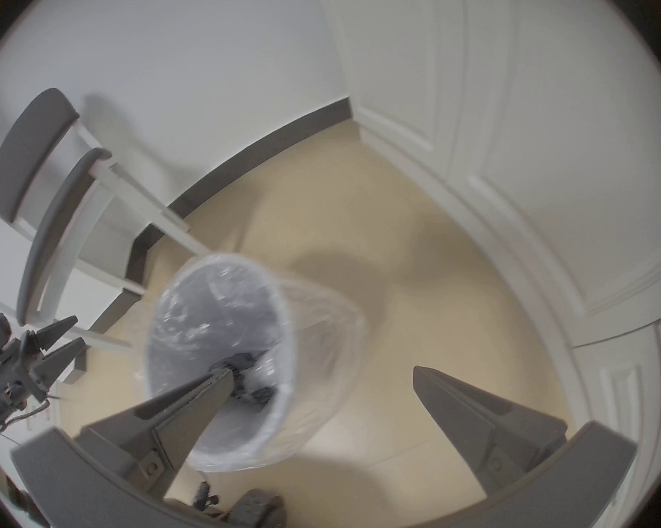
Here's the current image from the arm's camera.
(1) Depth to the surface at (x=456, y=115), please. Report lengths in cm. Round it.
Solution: About 24 cm.
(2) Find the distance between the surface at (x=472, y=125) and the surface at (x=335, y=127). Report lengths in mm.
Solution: I'd say 649 mm.
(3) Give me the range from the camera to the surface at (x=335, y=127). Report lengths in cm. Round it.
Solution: About 73 cm from the camera.
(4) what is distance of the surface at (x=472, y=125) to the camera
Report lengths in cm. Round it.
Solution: 23 cm or so.
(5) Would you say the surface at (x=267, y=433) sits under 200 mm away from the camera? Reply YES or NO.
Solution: YES
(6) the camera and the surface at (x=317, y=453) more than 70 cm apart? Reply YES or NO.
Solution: NO
